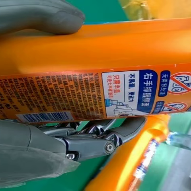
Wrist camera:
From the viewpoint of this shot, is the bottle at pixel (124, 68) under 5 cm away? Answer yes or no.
no
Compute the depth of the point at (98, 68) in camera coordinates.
9.9 cm
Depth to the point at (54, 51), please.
9.8 cm
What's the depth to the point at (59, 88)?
10.6 cm
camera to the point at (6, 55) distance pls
9.7 cm
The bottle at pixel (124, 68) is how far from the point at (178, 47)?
3.2 cm
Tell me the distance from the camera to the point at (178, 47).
9.8 cm
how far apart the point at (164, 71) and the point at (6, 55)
8.9 cm
